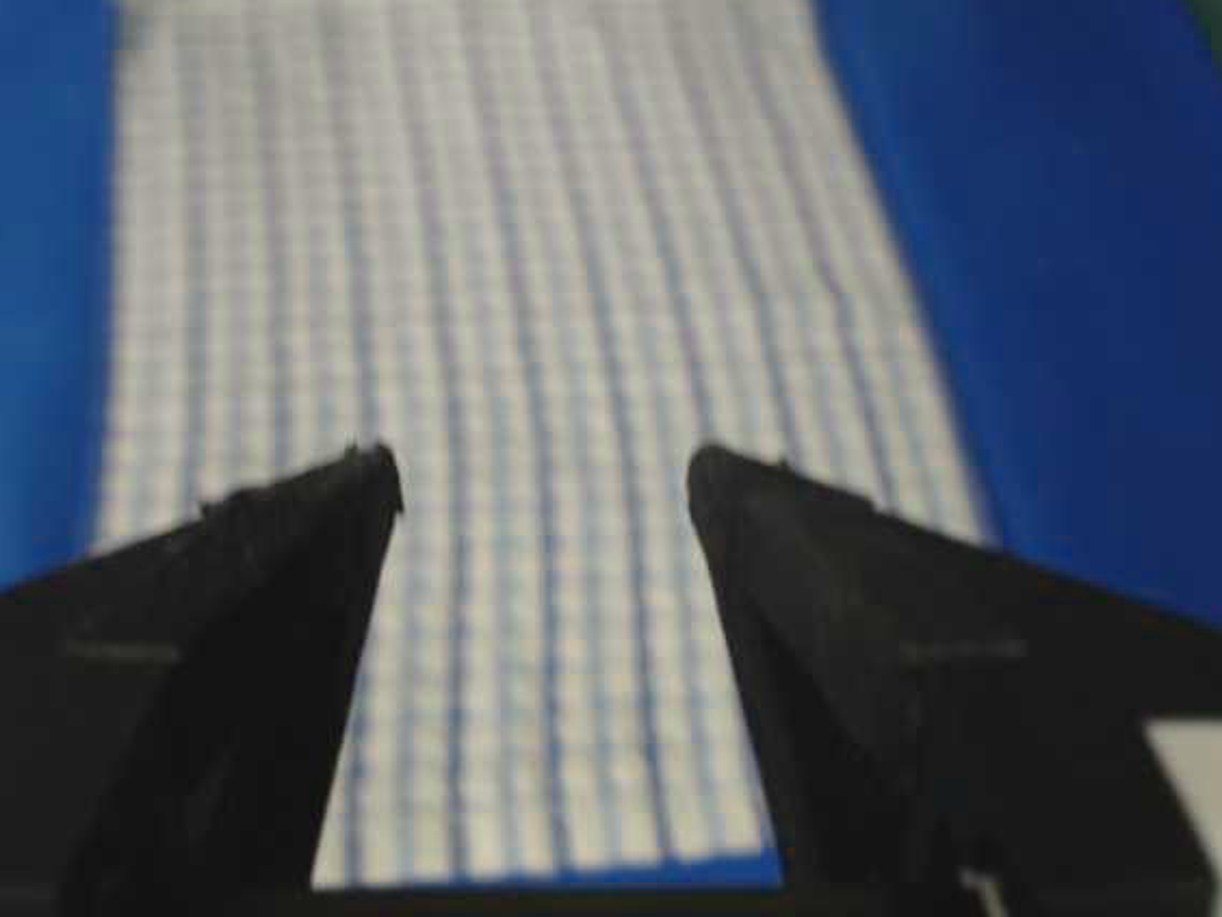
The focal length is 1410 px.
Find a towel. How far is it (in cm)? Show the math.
Position in the image: (510, 308)
Endpoints: (106, 438), (946, 401)
Apparent size = √((946 − 106)² + (438 − 401)²) = 841 px
Actual size ≈ 26.9 cm
Distance from the camera = focal length × actual size ÷ apparent size = 1410 × 26.9 ÷ 841 = 45.1 cm
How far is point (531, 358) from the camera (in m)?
0.461
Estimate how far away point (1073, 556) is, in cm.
43.2
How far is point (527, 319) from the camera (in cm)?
47.0
